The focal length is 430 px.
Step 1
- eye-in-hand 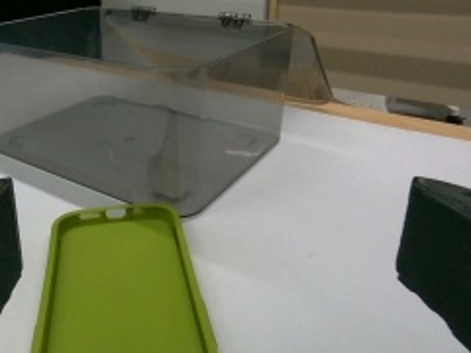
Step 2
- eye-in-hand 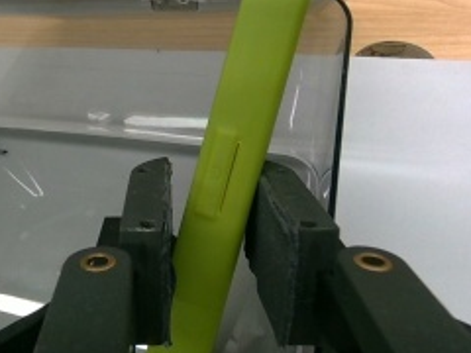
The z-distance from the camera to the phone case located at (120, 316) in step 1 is 8 in.
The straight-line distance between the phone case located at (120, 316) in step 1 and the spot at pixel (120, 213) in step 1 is 3 in.
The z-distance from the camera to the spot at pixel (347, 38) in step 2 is 5 in.
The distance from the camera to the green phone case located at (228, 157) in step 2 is 4 in.
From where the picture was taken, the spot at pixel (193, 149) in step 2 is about 9 in away.
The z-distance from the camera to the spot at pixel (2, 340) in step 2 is 2 in.
